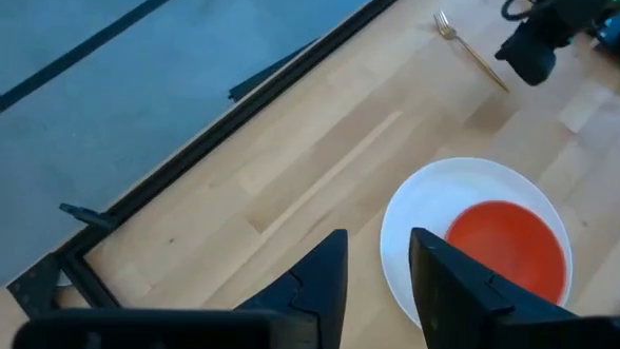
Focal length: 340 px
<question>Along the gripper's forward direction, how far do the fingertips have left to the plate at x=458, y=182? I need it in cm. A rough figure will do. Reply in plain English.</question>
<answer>That'd be 38 centimetres.</answer>
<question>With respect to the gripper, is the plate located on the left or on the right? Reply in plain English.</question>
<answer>From what I can see, right.</answer>
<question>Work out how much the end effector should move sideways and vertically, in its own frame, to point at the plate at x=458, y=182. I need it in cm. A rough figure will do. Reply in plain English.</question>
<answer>It's 16 centimetres to the right and 11 centimetres down in the gripper's frame.</answer>
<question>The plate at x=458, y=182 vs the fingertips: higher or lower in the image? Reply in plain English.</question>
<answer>The plate at x=458, y=182 is higher in the image.</answer>
